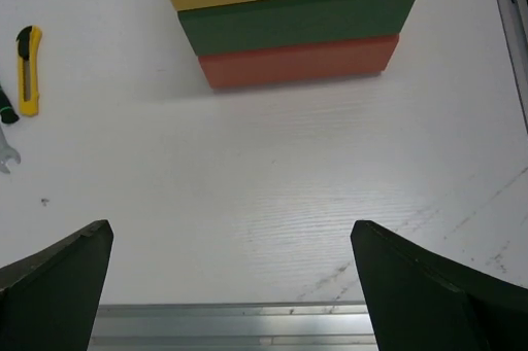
1. From the camera's point of view, which way should the gripper move to get away from the silver wrench near (6, 152), right or left? Format: JSON
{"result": "right"}
2. Which half of the photo, right or left, would you crop off to get rid of the part of the pulled-out red-orange drawer near (355, 57)? Format: JSON
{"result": "right"}
